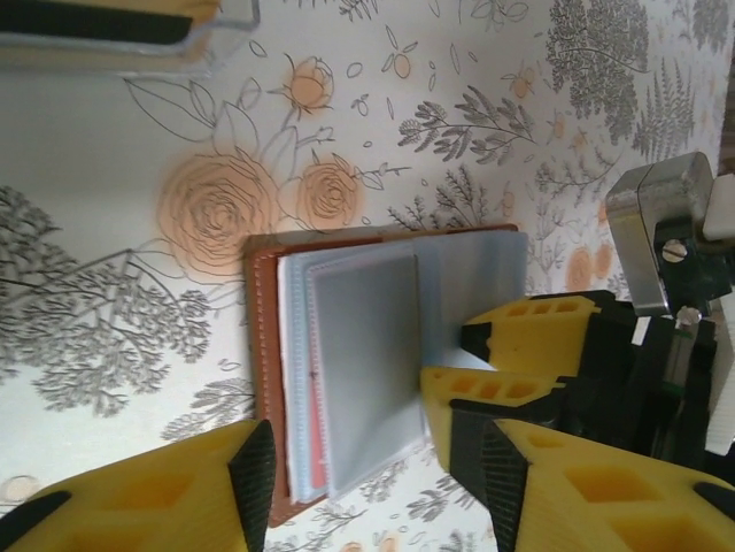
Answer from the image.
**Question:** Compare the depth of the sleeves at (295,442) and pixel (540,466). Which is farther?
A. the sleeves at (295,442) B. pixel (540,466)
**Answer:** A

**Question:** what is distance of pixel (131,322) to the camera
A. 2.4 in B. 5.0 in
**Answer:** B

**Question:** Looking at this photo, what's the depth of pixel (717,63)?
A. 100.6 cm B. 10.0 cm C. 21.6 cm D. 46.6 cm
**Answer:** D

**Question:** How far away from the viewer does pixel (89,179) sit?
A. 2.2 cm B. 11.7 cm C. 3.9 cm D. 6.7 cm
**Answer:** B

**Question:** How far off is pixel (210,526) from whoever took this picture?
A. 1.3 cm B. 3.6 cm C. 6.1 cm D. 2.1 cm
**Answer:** C

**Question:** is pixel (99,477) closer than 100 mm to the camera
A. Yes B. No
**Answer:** A

